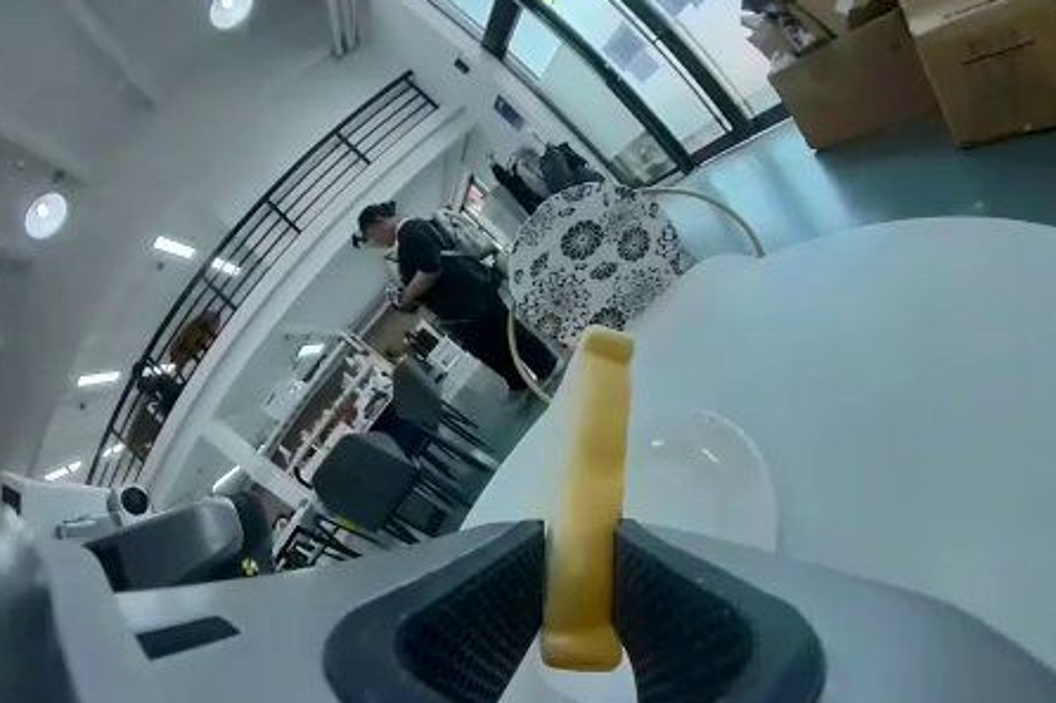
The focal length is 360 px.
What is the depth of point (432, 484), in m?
2.13
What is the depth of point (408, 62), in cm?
387.5
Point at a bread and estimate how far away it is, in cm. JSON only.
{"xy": [586, 481], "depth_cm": 10.6}
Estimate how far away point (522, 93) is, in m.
3.57
